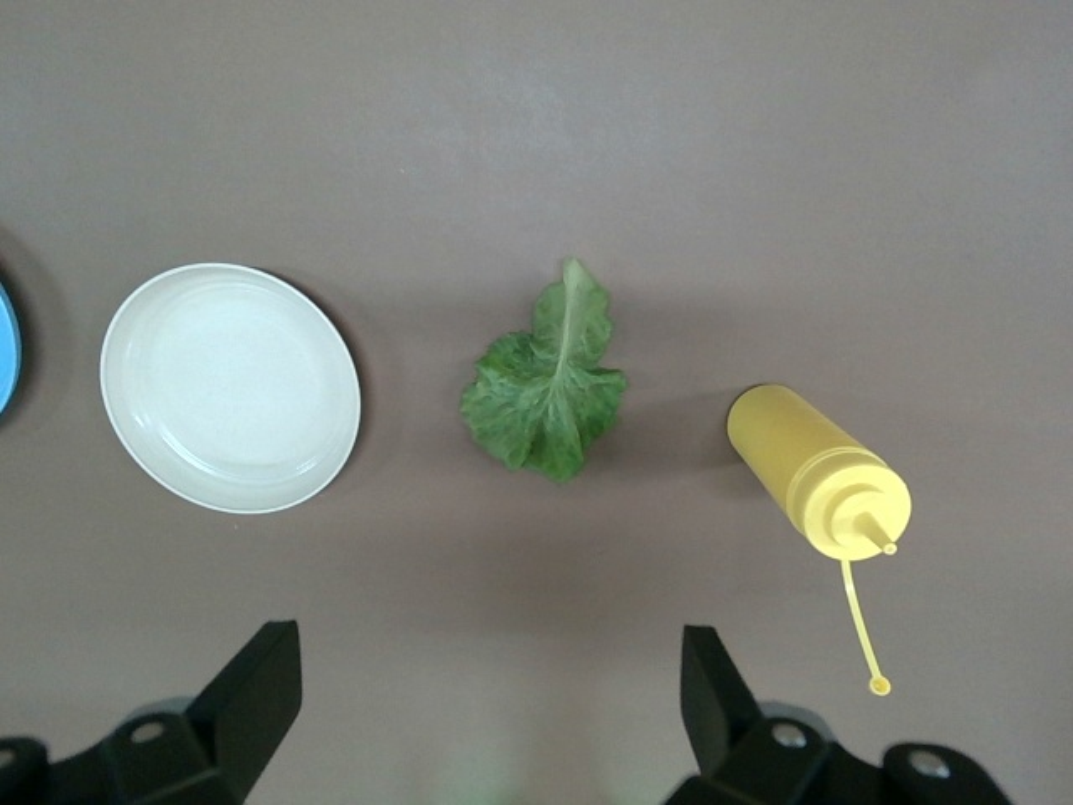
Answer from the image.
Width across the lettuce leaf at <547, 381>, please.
roughly 5.5 inches
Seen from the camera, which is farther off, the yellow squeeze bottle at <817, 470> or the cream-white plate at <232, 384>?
the cream-white plate
